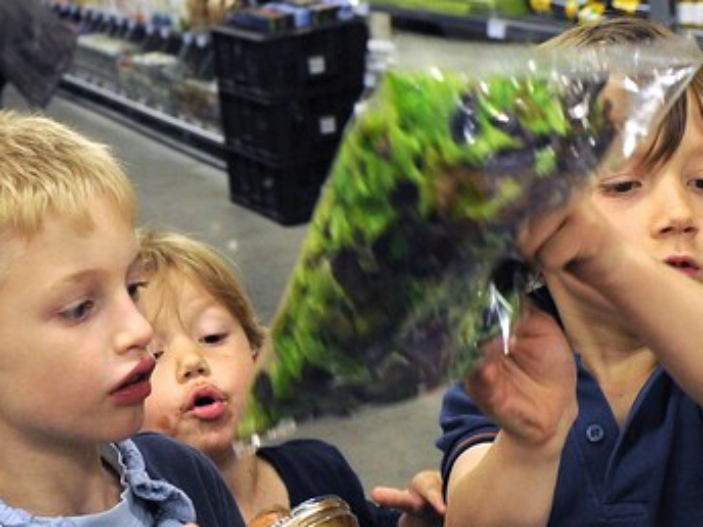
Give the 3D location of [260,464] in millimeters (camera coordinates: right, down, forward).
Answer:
(-107, 235, 2004)

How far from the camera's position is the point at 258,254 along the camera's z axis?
6778 millimetres

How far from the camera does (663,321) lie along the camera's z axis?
4.27 feet

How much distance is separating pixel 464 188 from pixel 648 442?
692 millimetres

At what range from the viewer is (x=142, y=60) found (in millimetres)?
10391

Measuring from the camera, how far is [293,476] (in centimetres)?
199

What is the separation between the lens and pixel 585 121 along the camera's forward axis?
3.29ft

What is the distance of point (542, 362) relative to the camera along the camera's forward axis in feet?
4.37

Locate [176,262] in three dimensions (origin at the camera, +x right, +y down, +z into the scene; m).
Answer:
(-0.20, 0.00, 1.99)

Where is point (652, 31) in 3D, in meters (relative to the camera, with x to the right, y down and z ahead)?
(0.22, -0.17, 1.33)

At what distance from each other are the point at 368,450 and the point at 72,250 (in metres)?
3.42

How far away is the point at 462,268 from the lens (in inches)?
39.8

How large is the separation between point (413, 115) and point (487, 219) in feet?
0.24

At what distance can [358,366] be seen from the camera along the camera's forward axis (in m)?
1.12

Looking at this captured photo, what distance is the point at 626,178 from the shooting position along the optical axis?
1.56 m

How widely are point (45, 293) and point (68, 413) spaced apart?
9cm
